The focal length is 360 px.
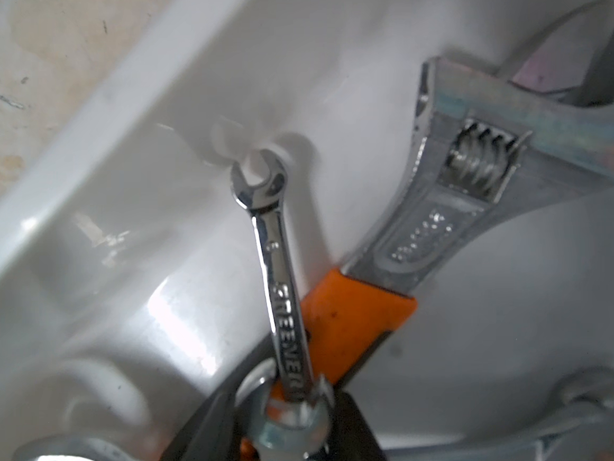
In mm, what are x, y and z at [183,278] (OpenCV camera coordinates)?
(-37, 13, 104)

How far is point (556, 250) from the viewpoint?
11.0 cm

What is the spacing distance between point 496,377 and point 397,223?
0.059 meters

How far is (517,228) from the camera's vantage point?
0.108 metres

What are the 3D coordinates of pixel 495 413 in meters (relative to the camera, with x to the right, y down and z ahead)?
(0.056, 0.052, 0.119)

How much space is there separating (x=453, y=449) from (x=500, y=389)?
0.022 m

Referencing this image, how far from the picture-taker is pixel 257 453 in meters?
0.090

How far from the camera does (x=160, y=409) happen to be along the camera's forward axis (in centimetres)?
11.0

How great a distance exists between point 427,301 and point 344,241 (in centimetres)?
3.0

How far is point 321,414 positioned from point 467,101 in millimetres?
76

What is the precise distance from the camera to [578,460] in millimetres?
113

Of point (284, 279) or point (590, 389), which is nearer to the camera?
point (284, 279)

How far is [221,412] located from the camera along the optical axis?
88mm

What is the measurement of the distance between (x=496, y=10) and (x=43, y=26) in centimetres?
12.4

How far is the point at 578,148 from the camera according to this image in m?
0.092

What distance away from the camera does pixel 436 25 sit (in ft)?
0.318

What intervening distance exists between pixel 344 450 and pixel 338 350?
2.6 cm

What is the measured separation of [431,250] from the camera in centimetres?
9.7

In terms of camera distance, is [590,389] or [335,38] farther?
[590,389]

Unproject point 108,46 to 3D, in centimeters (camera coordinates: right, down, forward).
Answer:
(-5.6, -4.8, 9.2)
